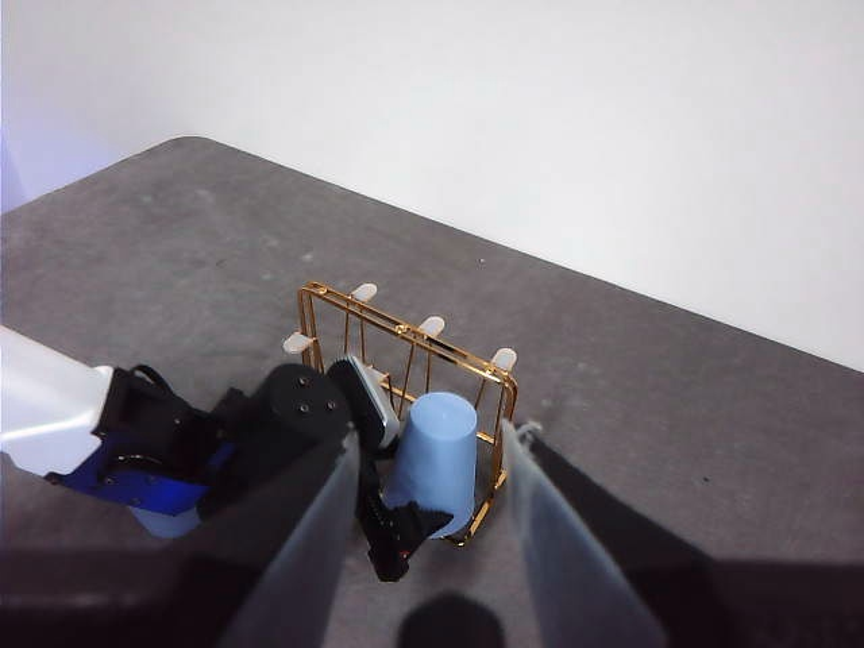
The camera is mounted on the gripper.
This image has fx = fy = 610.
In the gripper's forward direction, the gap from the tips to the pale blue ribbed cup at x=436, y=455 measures 30 centimetres.
